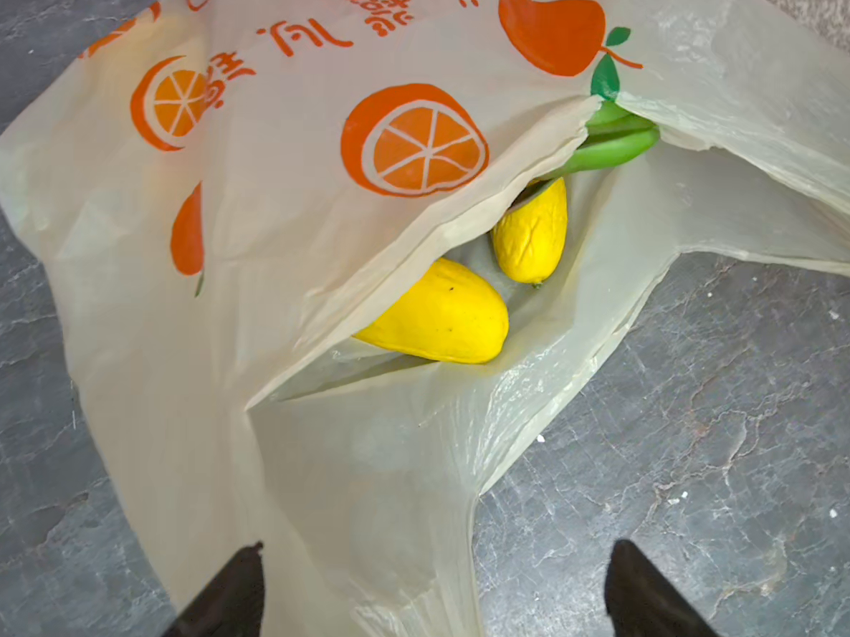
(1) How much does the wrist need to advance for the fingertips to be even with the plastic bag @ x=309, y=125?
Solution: 4.9 in
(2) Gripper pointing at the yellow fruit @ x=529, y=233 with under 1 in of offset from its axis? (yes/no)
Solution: no
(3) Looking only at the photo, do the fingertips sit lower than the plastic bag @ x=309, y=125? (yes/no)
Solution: yes
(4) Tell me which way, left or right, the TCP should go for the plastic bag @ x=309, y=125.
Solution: left
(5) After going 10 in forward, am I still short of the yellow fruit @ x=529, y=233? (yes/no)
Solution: no
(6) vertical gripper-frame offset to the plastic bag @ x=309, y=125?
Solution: up 2.3 in
